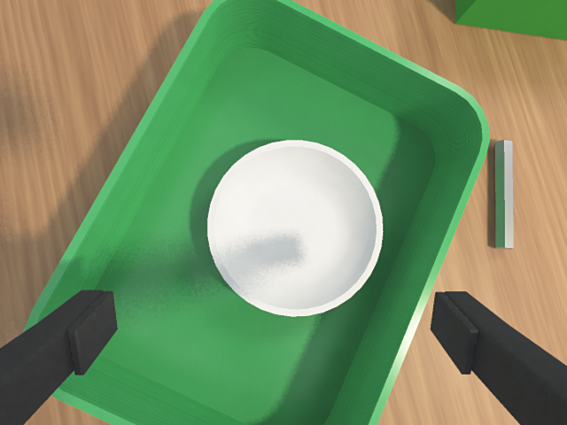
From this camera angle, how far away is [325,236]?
17.9 cm

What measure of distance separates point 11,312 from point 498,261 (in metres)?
0.243

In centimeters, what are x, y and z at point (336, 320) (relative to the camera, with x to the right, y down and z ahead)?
(2.6, 5.3, 17.9)

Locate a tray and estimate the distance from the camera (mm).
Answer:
(168,190), 179 mm

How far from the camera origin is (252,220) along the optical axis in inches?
6.96

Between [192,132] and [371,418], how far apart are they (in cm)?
14.9

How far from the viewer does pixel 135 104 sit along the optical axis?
18.5cm

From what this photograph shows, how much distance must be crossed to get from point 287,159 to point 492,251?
0.120m

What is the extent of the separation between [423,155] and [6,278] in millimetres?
214

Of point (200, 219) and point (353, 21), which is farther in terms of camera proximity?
point (353, 21)

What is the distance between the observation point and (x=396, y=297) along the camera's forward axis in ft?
0.538

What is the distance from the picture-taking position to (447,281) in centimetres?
19.0

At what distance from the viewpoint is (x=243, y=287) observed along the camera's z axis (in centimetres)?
16.1

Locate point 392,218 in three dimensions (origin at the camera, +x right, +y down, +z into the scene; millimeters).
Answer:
(57, 3, 188)

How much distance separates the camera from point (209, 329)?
0.567ft

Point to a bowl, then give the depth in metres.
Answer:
[295, 227], 0.178 metres

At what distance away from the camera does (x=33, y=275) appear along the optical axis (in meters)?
0.171

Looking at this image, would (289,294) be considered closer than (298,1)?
Yes

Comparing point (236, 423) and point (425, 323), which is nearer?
point (236, 423)
